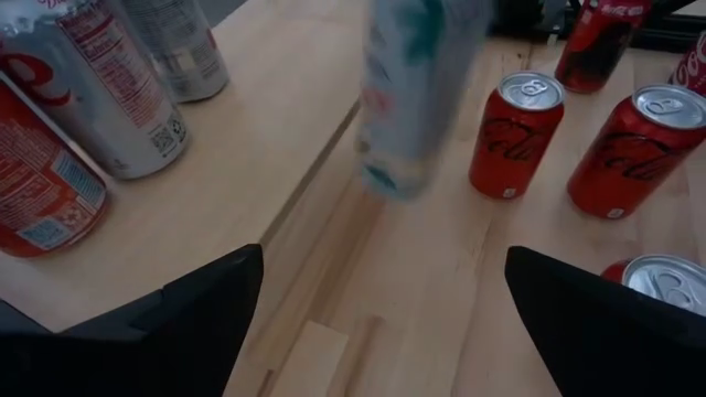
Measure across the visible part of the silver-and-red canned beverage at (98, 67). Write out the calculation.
True span ≈ 6.3 cm
Edge pixels: (51, 116), (129, 36)
Apparent span = √((129 − 51)² + (116 − 36)²) = 112 px
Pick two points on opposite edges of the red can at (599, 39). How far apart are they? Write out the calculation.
True span ≈ 6.5 cm
Edge pixels: (574, 27), (624, 52)
Apparent span = √((624 − 574)² + (52 − 27)²) = 56 px
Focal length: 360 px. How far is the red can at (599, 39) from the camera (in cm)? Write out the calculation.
Distance = focal length × true span / apparent span = 360 × 6.5 / 56 = 41.8 cm
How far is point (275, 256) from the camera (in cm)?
36.9
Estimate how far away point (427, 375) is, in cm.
29.1
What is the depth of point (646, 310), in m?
0.066
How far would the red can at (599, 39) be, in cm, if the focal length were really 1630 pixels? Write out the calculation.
Distance = focal length × true span / apparent span = 1630 × 6.5 / 56 = 189.2 cm
